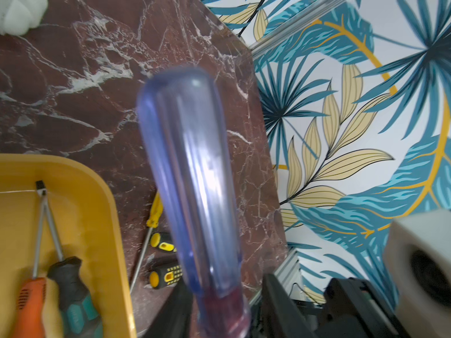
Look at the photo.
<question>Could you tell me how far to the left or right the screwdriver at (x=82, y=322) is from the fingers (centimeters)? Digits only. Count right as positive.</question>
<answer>-13.6</answer>
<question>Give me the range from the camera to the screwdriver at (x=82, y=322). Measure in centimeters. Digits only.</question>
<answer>18.1</answer>
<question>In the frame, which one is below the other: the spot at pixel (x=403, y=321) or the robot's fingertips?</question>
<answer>the spot at pixel (x=403, y=321)</answer>
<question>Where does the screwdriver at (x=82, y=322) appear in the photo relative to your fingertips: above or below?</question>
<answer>below</answer>
